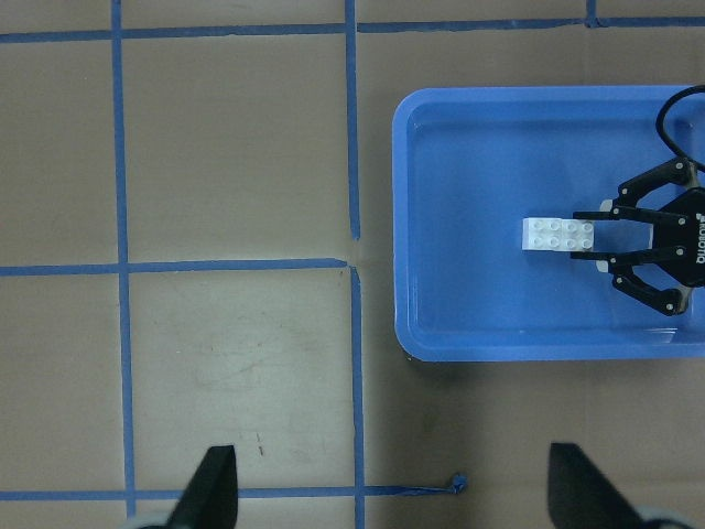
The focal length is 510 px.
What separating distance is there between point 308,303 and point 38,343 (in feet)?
0.940

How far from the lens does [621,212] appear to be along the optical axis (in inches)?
18.34

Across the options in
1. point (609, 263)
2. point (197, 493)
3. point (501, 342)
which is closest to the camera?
point (197, 493)

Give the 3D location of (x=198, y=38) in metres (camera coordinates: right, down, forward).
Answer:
(-0.161, -0.235, 0.525)

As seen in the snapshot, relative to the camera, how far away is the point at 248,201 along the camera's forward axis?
52.9 cm

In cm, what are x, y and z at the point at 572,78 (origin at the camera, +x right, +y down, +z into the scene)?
(22.3, -19.3, 52.4)

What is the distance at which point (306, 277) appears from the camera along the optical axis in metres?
0.530

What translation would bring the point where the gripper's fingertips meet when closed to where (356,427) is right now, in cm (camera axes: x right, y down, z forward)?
(-1.1, 11.0, 37.3)

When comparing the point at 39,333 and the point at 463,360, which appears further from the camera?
the point at 39,333

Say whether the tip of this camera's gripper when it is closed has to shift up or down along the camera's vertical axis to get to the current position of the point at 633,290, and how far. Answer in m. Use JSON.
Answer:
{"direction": "up", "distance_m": 0.036}

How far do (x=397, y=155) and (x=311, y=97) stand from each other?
0.113 m

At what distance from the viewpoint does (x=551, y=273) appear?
20.77 inches

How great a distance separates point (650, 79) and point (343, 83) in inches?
12.44

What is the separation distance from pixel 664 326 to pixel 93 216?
604 mm

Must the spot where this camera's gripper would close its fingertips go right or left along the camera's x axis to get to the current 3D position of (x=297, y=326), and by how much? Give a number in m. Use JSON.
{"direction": "left", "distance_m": 0.072}

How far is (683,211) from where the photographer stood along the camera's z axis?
1.411 feet

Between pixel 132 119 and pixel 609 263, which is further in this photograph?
pixel 132 119

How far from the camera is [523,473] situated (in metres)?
0.534

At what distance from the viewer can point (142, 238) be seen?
0.530 m

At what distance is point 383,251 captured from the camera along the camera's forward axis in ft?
1.736

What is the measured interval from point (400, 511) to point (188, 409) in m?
0.246

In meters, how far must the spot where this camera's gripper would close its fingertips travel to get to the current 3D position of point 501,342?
0.374

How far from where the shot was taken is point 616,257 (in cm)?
46.1

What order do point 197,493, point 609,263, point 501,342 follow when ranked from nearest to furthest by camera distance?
point 197,493 → point 609,263 → point 501,342

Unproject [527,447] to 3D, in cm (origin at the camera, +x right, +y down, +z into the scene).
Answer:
(17.9, 18.9, 53.3)

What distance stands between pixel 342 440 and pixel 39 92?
0.479m
